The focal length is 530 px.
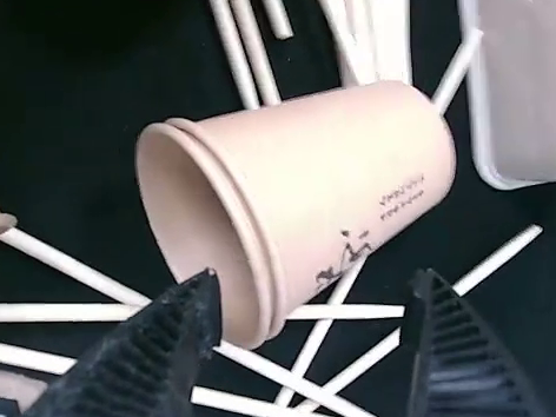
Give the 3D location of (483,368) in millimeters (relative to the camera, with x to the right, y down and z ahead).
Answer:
(36, 28, 95)

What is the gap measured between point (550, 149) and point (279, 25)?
0.120 meters

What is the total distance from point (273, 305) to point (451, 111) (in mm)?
151

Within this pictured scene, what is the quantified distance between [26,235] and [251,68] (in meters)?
0.102

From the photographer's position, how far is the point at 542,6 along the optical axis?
20.9 cm

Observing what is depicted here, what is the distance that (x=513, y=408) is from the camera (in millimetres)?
87

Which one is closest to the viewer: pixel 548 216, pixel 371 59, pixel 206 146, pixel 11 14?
pixel 206 146

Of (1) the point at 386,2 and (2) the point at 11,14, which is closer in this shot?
(2) the point at 11,14

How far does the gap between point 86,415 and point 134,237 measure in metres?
0.110

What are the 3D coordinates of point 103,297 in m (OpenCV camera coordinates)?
(-0.063, 0.032, 0.190)

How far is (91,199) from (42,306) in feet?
0.129

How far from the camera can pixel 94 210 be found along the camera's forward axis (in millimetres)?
187

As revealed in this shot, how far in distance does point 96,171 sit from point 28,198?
0.077 ft

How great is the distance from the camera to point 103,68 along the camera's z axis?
18.6 centimetres

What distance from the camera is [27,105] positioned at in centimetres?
17.8

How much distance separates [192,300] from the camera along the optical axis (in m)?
0.118

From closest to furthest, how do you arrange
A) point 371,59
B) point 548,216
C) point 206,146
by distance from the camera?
point 206,146 → point 371,59 → point 548,216

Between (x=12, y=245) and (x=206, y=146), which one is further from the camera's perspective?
(x=12, y=245)

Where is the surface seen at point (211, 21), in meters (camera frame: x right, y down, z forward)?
(-0.025, -0.070, 0.201)

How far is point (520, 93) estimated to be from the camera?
227 millimetres

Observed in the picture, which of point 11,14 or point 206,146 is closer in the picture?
point 206,146

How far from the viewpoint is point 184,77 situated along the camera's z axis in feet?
0.647

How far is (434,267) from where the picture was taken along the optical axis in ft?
0.801
